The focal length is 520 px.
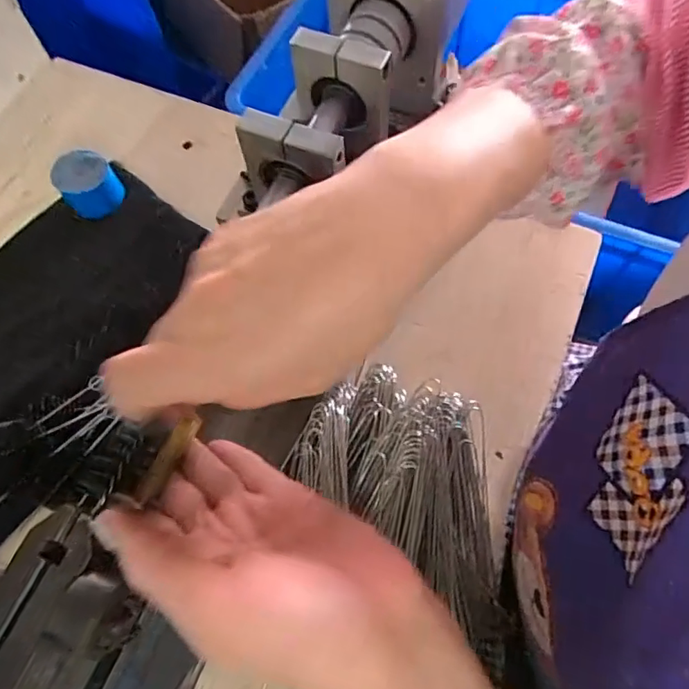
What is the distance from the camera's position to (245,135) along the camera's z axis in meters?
0.291

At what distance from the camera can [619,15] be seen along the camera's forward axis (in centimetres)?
23.5

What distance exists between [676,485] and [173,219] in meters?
0.433

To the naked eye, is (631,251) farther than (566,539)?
Yes

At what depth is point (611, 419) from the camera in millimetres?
240

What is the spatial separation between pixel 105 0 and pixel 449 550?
129.4cm

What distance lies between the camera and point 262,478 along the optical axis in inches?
10.02

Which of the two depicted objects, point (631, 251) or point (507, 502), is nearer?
point (507, 502)

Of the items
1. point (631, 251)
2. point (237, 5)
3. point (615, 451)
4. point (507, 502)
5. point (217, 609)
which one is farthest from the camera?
point (237, 5)

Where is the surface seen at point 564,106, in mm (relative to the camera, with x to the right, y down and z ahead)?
(93, -100, 219)

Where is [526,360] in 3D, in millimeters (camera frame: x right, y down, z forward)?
(149, 13, 423)

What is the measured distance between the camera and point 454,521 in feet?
1.160

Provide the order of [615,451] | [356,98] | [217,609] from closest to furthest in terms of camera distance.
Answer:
1. [217,609]
2. [615,451]
3. [356,98]

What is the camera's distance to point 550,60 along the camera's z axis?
223 millimetres

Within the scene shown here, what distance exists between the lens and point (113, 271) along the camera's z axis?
0.464 meters

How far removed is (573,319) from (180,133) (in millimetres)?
417

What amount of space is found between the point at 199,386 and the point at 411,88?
312 millimetres

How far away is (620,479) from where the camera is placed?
0.223 meters

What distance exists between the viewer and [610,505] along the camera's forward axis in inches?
8.93

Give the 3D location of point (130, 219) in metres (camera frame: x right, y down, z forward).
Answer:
(-0.195, -0.114, 0.480)

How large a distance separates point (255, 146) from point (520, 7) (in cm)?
74.1

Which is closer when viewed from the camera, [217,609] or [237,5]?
[217,609]

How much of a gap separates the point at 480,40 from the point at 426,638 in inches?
37.36
